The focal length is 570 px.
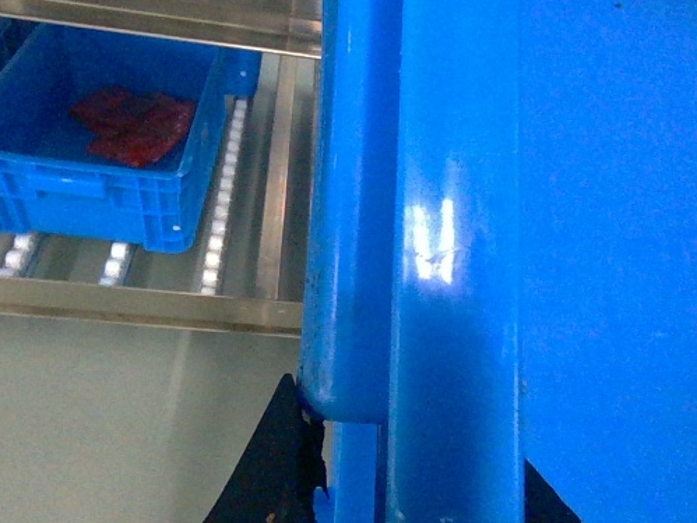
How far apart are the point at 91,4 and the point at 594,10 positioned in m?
0.345

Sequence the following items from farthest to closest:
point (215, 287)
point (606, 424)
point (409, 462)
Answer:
1. point (215, 287)
2. point (606, 424)
3. point (409, 462)

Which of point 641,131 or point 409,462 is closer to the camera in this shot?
point 409,462

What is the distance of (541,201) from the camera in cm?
24.0

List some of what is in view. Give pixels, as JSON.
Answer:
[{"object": "smaller blue bin", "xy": [81, 147]}]

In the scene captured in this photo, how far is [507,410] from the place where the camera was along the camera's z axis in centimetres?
6.4

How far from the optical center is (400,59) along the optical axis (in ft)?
0.241

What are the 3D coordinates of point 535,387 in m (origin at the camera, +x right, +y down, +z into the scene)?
(0.074, 0.050, 0.226)

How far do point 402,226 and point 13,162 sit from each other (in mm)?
830

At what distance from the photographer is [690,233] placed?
24.9 centimetres

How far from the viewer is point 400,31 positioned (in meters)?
0.072

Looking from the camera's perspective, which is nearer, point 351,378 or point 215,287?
point 351,378

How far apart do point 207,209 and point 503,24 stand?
947 mm

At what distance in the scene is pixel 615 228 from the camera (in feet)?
0.796

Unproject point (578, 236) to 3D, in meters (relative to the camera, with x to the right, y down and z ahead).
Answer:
(0.096, -0.011, 0.239)

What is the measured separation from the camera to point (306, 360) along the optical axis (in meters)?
0.084

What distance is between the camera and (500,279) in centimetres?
6.6

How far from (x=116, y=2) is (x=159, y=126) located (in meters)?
0.603
